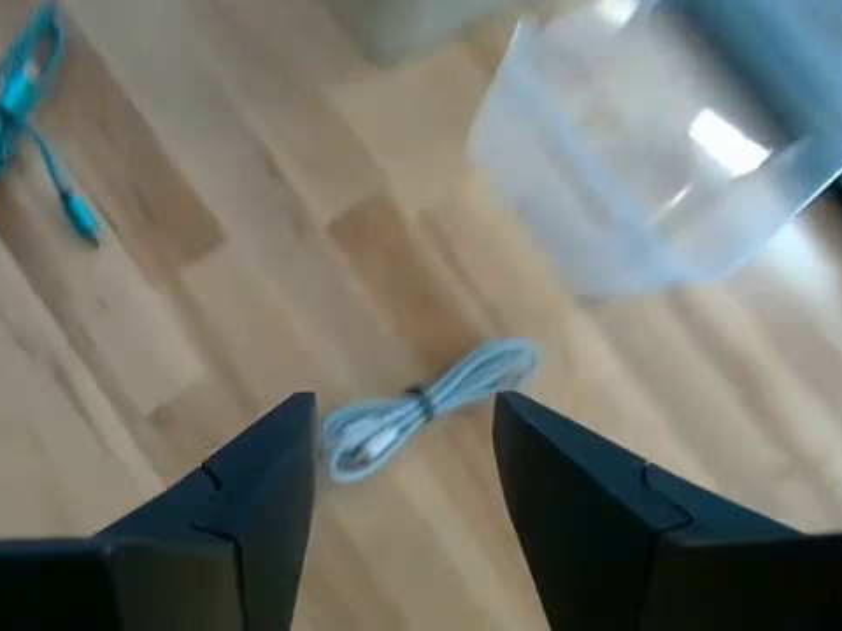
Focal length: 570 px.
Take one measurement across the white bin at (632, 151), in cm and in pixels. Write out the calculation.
True size ~ 15.6 cm
Opposite edges: (490, 90), (781, 226)
Apparent size = sqrt((781 - 490)**2 + (226 - 90)**2) = 321 px
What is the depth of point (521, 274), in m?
0.306
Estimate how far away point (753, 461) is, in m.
0.308
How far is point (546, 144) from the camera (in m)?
0.263
